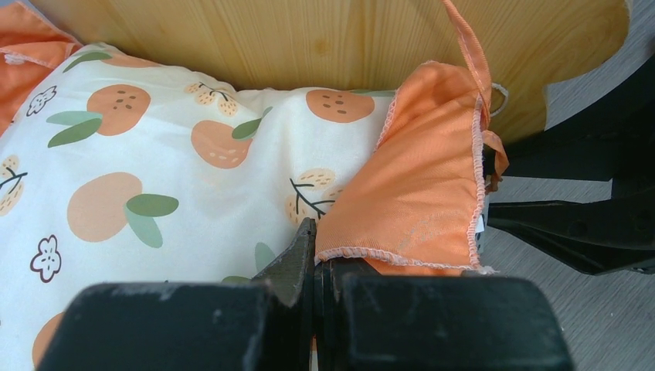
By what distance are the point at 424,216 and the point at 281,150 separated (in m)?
0.088

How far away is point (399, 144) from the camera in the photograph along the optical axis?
14.7 centimetres

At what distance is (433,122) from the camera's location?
0.150 meters

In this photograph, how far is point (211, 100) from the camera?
7.97 inches

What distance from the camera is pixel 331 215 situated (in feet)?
0.407

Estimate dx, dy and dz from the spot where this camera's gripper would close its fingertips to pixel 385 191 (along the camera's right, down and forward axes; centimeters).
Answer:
(2.4, -1.6, -2.7)

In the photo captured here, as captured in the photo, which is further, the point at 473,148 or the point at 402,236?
the point at 473,148

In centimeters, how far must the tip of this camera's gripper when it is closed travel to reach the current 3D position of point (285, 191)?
2.7

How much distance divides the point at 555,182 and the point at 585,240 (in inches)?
9.18

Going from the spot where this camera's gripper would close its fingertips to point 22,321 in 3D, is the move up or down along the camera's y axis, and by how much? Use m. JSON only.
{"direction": "down", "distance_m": 0.044}

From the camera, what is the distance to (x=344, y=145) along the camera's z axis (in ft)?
0.565

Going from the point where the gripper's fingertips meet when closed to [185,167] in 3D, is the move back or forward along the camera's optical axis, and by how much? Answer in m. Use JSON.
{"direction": "forward", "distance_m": 0.020}

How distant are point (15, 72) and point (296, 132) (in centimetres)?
24.5

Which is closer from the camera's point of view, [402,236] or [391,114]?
[402,236]

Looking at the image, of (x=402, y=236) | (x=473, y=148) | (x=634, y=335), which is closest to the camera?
(x=402, y=236)

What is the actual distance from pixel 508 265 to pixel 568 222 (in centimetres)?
18.4

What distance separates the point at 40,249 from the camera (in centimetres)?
16.0

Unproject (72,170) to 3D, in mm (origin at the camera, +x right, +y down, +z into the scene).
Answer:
(-128, -8, 167)

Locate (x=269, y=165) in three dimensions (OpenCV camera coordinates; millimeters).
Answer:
(-29, -10, 168)

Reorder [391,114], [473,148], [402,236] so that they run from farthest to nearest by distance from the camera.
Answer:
1. [391,114]
2. [473,148]
3. [402,236]

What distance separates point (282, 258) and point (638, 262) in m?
0.165

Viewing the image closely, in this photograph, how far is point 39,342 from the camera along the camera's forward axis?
0.147m

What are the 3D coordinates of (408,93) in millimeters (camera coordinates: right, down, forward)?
(39, -45, 161)

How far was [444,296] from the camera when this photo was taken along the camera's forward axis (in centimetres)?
3.3

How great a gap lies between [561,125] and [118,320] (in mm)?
218

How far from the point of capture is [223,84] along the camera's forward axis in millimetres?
225

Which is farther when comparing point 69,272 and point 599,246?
point 599,246
